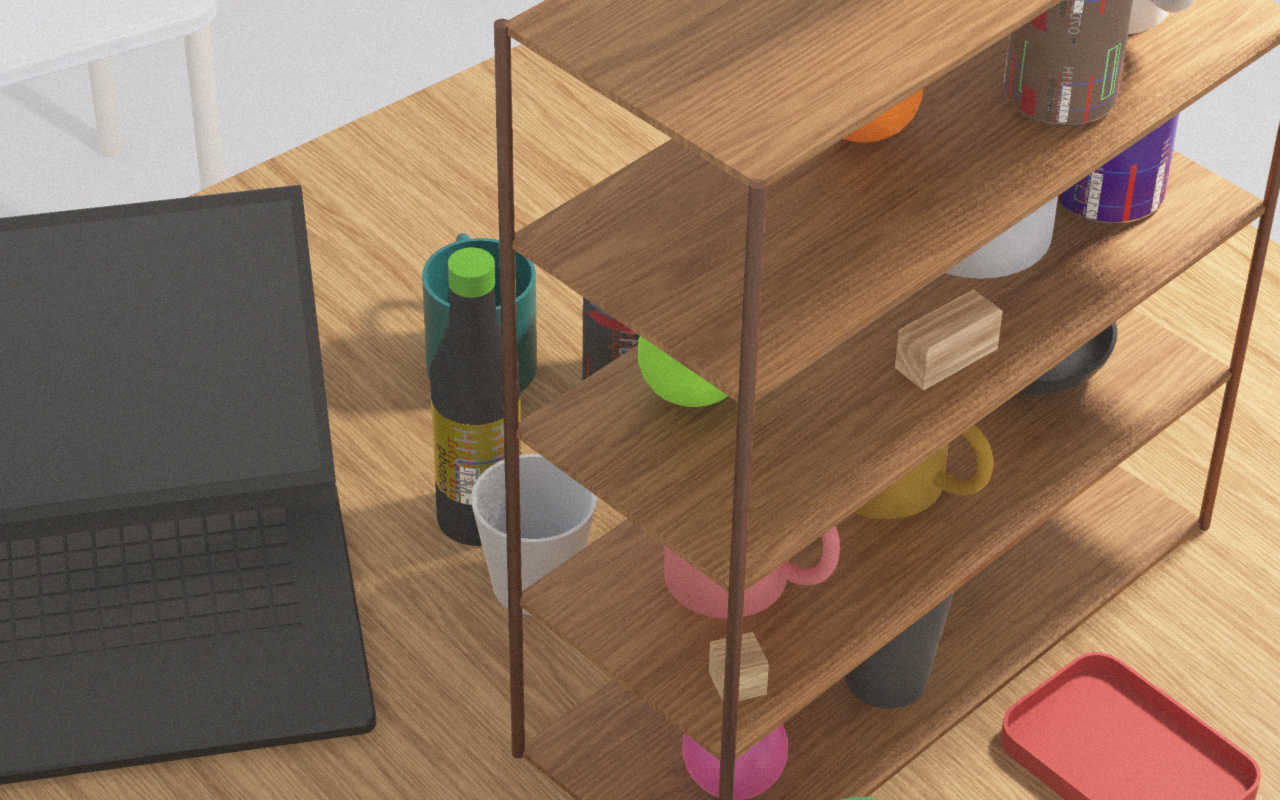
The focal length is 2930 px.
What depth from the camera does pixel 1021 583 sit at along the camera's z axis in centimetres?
200.1

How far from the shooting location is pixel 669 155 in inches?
65.07

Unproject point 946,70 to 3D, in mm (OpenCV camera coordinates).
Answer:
(155, -167, 1482)

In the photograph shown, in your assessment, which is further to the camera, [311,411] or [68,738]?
[311,411]

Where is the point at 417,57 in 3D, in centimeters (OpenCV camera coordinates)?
(-28.3, -43.6, 373.4)

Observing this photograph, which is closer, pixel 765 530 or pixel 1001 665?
pixel 765 530

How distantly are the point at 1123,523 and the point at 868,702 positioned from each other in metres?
0.25

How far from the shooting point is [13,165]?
11.684ft

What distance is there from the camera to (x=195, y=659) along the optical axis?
1.93m

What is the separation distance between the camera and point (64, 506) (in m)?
2.03

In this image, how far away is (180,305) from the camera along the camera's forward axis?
6.627 ft

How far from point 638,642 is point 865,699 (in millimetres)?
218

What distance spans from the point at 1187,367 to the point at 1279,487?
0.18 metres

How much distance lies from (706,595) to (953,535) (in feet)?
0.56

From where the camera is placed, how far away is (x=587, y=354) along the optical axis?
2101 millimetres

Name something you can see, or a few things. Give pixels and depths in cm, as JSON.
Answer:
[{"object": "tray", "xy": [1121, 739], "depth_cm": 190.3}, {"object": "laptop", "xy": [168, 490], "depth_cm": 203.7}]

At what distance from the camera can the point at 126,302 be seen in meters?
2.01

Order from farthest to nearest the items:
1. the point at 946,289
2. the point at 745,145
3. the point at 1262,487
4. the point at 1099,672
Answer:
the point at 1262,487
the point at 1099,672
the point at 946,289
the point at 745,145
